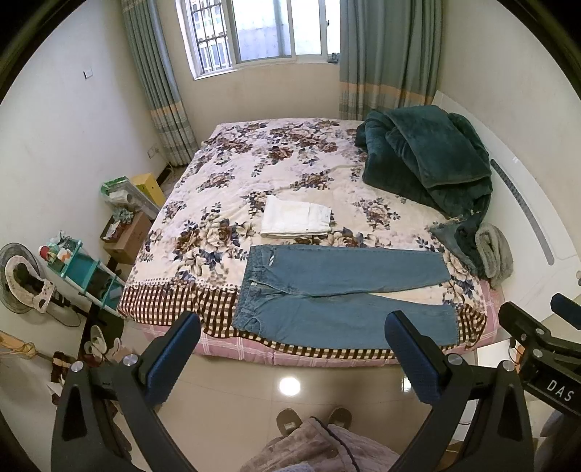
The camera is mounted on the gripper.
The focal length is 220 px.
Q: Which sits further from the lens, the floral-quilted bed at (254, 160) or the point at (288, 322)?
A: the floral-quilted bed at (254, 160)
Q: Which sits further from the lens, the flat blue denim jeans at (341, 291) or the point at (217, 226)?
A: the point at (217, 226)
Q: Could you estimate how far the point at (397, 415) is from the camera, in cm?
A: 82.0 centimetres from the camera.
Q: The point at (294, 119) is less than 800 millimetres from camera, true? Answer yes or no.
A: No.
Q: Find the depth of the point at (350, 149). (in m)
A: Roughly 1.347 metres.
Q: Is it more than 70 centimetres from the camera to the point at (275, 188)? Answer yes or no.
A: Yes.
